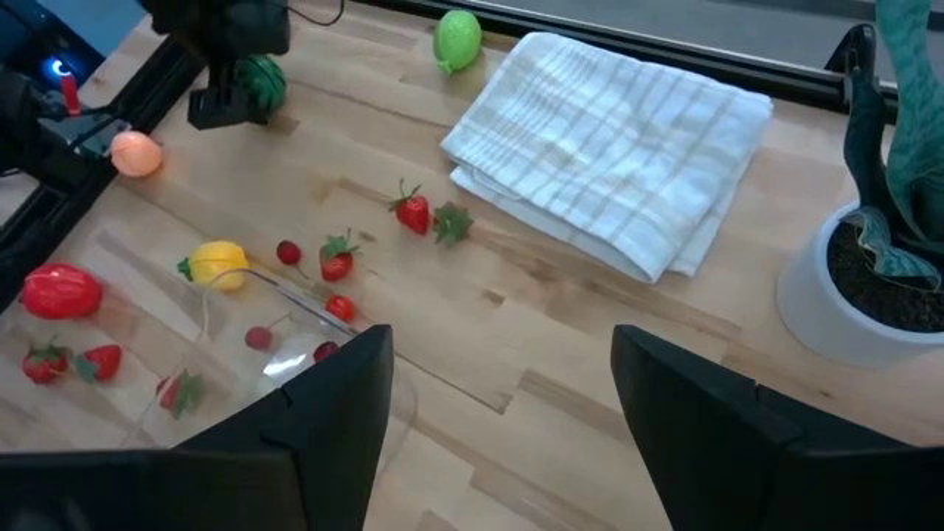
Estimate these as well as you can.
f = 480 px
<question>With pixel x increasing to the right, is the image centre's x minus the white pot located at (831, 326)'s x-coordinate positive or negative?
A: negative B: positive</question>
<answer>A</answer>
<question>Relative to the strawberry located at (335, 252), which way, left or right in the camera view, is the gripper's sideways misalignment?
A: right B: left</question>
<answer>A</answer>
